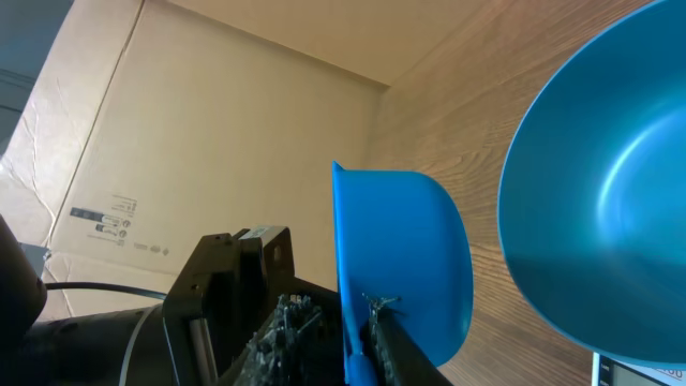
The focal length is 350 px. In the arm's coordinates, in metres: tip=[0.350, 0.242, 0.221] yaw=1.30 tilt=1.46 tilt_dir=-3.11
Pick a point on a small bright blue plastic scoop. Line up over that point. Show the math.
Small bright blue plastic scoop: at (413, 257)
Where the gripper would land: right of the picture
Offset right in the picture ≈ 0.007 m, ignoring height (the point only appears left of the landing spot because of the viewpoint)
Offset up in the picture ≈ 0.022 m
Picture right, in the arm's axes = (cos(yaw), sin(yaw)) = (cos(1.30), sin(1.30)) = (0.267, 0.964)
Picture up, in the arm's axes = (-sin(yaw), cos(yaw)) = (-0.964, 0.267)
Move = offset right × picture right + offset up × picture up = 0.007 × (0.267, 0.964) + 0.022 × (-0.964, 0.267) = (-0.019, 0.013) m
Goal = tip + move = (0.350, 0.242) + (-0.019, 0.013) = (0.331, 0.255) m
Distance to move = √((-0.019)² + 0.013²) = 0.023 m
Lined up before moving (within 0.02 m)? 0.023 ≥ 0.02, so no
